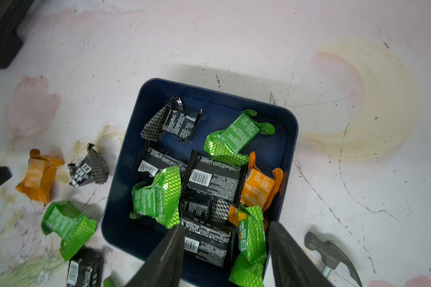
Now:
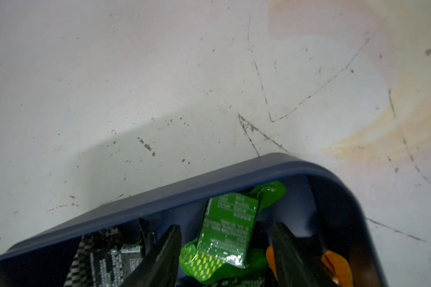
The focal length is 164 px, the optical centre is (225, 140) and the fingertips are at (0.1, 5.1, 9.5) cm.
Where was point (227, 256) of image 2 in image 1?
[232, 145]
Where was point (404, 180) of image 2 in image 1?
[330, 169]
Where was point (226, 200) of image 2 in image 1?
[246, 121]
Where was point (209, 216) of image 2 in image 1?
[234, 123]
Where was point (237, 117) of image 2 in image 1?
[269, 93]
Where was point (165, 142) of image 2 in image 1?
[228, 84]
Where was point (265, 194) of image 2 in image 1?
[264, 130]
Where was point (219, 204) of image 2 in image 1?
[242, 121]
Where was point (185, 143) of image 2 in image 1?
[238, 90]
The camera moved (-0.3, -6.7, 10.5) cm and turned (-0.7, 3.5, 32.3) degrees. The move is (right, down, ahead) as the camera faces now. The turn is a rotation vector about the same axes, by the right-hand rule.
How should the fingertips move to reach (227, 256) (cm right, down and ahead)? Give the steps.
Match in image 1: (232, 145)
Lens distortion: small
Corrected for the turn = (232, 145) rotated by (0.7, -3.5, -32.3) degrees = (224, 141)
Disparity in y = 141 - 256 = -115 px
Pixels from centre = 141 - 140 = 1 px
Depth = (focal length * move down - pixels from centre * move ahead) / disparity = (164 * (-6.7) - 1 * 10.5) / (-115) = (-1098.8 - 10.5) / (-115) = -1109.3 / (-115) = 9.6 cm
Right of the camera ≈ 0.1 cm
Down from the camera ≈ 6.4 cm
Offset = (right, down, depth) - fingertips = (0.1, 6.4, 9.6) - (0.1, 5.1, 9.5) = (0.0, 1.3, 0.1) cm
If I closed now, would that point be between the fingertips? maybe
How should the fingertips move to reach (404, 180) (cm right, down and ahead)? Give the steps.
Match in image 1: (330, 169)
Lens distortion: small
Corrected for the turn = (330, 169) rotated by (0.7, -3.5, -32.3) degrees = (316, 110)
Disparity in x = 316 - 404 = -88 px
Pixels from centre = 316 - 225 = 91 px
Depth = (focal length * move right - pixels from centre * move ahead) / disparity = (164 * (-0.3) - 91 * 10.5) / (-88) = (-49.2 - 955.5) / (-88) = -1004.7 / (-88) = 11.4 cm
Right of the camera ≈ 12.6 cm
Down from the camera ≈ 2.7 cm
Offset = (right, down, depth) - fingertips = (12.6, 2.7, 11.4) - (0.1, 5.1, 9.5) = (12.5, -2.4, 1.9) cm
If I closed now, would that point be between the fingertips? no
